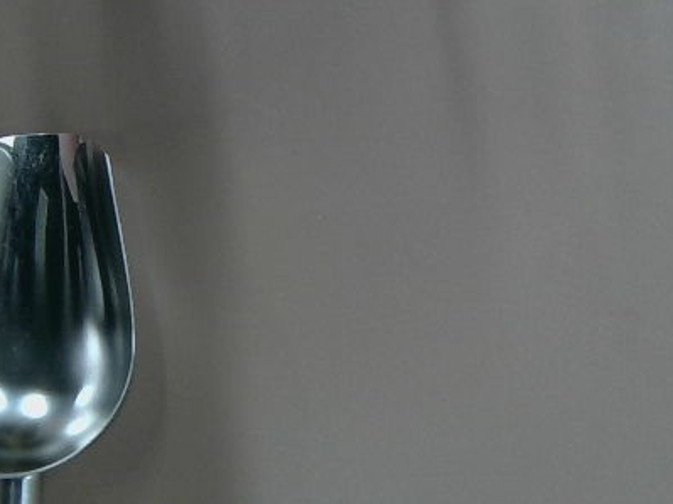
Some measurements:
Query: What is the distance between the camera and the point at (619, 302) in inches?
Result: 14.3
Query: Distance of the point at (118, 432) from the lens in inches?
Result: 14.5
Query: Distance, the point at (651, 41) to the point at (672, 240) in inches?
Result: 3.8
